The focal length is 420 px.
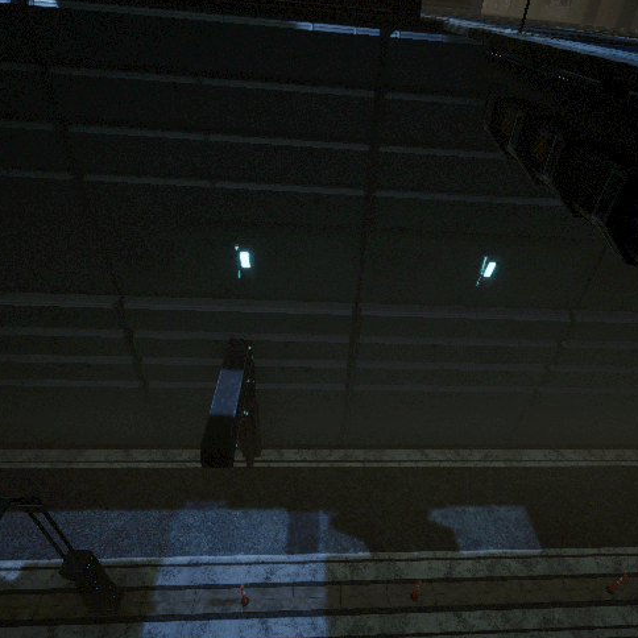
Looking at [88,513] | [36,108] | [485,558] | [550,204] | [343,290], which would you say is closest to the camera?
[36,108]

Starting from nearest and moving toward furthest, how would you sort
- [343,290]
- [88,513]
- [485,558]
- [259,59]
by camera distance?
1. [259,59]
2. [343,290]
3. [485,558]
4. [88,513]

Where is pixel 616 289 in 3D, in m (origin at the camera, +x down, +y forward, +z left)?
(-0.79, 10.72, -7.94)

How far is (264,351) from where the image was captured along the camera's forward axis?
11.8 m

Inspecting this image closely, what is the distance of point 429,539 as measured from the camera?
1205cm

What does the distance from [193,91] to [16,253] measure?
5.81 m

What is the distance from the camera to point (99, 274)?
10.6m

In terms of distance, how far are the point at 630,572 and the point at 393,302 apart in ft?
34.3

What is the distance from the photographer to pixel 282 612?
10612mm

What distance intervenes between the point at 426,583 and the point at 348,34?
12873mm

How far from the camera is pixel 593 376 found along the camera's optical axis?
487 inches

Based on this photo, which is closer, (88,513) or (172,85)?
(172,85)

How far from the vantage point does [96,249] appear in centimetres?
1021

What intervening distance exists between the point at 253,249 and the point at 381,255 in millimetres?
3051

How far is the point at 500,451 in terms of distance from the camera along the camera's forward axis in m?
14.6

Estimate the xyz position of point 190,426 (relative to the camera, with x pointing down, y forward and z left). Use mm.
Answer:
(3525, 14025, 4149)

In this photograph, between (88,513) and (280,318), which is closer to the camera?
(280,318)

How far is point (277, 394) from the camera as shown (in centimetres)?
1283

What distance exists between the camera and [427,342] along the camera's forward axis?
11.6 metres

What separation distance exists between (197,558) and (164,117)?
10885 millimetres

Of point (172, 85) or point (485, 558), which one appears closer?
point (172, 85)

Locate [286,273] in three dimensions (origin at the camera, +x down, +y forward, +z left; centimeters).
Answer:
(-111, 1053, 76)

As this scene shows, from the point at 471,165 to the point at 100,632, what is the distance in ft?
45.0
